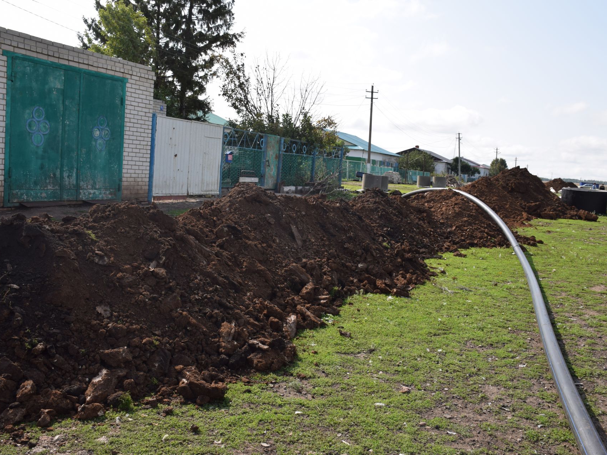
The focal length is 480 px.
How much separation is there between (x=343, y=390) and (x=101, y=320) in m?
2.00

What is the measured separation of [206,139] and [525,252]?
379 inches

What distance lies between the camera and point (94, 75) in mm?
11038

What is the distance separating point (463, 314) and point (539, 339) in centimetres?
95

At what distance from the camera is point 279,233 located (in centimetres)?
701

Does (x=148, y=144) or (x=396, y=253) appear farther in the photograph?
(x=148, y=144)

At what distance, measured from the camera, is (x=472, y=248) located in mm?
10475

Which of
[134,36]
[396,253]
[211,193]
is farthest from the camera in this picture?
[134,36]

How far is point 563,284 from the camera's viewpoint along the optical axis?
7350 mm

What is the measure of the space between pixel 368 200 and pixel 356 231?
2864 millimetres

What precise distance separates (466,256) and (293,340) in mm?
5972

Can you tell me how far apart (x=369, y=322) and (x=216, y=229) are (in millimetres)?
2286

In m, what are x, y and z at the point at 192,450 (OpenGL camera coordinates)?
(-0.65, -1.32, -2.85)

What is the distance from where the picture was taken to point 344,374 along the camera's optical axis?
3.98 m

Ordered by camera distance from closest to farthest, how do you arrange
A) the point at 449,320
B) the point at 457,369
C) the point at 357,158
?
the point at 457,369 → the point at 449,320 → the point at 357,158

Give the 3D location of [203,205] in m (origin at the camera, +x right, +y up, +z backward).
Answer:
(-1.48, 0.33, -7.12)

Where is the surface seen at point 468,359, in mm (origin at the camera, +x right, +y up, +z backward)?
(1527, -1222, -4389)

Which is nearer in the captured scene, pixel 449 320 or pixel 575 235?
pixel 449 320

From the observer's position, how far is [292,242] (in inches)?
276

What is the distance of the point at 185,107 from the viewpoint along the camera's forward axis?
29873 millimetres

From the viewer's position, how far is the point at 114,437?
9.63 feet

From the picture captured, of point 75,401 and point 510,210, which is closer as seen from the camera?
point 75,401

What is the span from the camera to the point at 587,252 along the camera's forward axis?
10117mm
